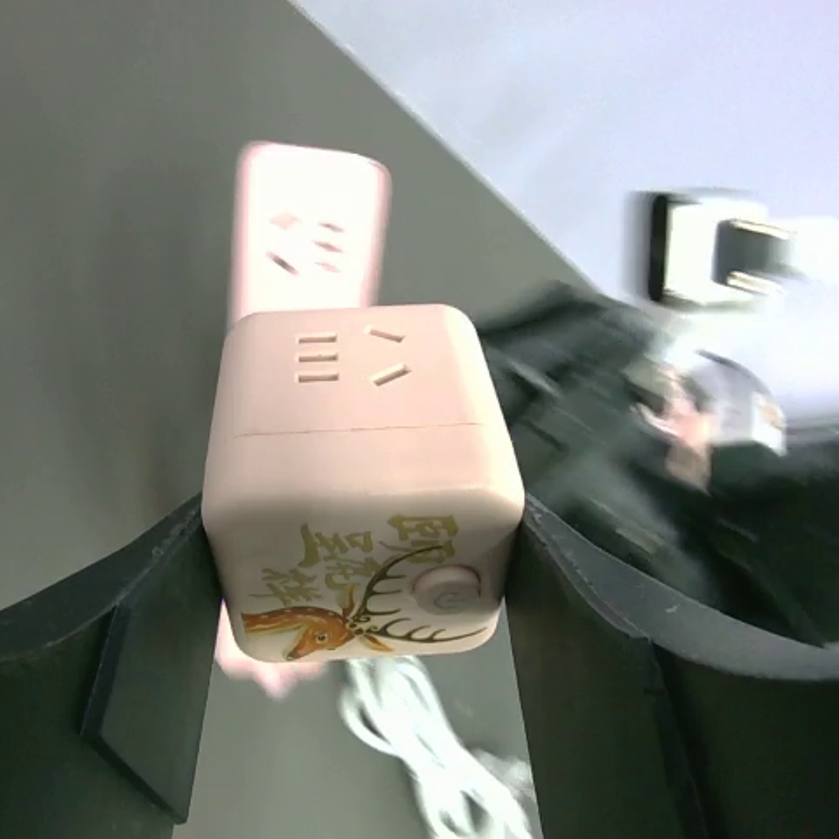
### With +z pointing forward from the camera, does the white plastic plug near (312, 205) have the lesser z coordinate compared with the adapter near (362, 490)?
no

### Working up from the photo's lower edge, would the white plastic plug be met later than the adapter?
yes

